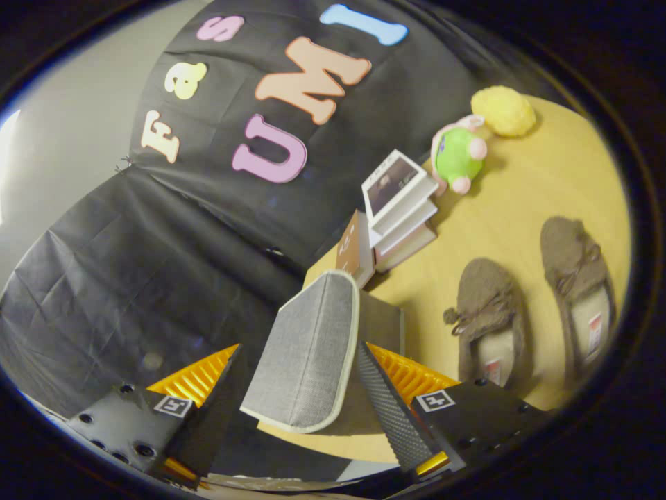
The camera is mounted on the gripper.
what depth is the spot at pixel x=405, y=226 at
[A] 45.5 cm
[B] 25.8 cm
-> A
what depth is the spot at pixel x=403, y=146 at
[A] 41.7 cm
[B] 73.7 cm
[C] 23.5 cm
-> B
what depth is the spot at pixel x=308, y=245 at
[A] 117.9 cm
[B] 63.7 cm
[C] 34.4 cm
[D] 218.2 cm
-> A
